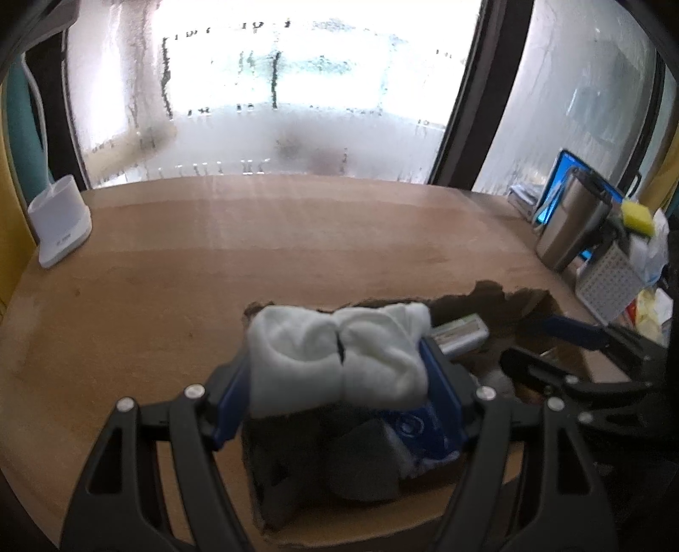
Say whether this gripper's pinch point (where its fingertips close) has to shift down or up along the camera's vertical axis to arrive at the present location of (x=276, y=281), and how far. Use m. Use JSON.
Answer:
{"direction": "up", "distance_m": 0.029}

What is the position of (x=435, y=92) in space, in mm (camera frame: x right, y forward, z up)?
(171, 351, 320)

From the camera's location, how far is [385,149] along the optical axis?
433 millimetres

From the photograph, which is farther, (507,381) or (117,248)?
(117,248)

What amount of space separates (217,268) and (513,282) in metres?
0.356

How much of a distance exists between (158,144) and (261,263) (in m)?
0.333

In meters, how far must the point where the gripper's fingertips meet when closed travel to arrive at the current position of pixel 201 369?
0.117

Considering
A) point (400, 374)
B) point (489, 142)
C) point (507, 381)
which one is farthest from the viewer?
point (489, 142)

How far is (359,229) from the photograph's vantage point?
309mm

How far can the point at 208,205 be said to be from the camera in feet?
0.980

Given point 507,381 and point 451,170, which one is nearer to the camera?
point 507,381

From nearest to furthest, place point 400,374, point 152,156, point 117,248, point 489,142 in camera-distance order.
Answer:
point 400,374 < point 117,248 < point 152,156 < point 489,142

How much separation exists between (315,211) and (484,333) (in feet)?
0.790

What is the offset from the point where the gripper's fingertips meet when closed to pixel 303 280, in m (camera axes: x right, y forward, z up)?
(-0.033, 0.114, 0.030)

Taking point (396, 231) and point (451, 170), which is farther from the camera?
point (451, 170)

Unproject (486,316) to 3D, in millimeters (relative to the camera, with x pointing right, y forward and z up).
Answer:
(115, 179, -32)

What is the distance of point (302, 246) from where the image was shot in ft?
0.901

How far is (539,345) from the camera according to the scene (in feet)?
0.633

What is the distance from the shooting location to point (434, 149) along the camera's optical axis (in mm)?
444

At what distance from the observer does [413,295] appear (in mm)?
254

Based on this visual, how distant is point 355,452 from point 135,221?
35.1cm

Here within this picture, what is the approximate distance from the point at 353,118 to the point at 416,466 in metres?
0.455

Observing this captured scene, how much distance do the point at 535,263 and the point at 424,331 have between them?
345 mm

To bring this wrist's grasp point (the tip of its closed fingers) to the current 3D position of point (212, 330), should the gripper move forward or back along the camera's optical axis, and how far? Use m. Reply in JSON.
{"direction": "forward", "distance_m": 0.064}

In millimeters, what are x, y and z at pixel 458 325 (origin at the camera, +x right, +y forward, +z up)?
(81, 159, -33)

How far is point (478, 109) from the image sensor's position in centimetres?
33.3

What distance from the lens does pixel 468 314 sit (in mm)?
170
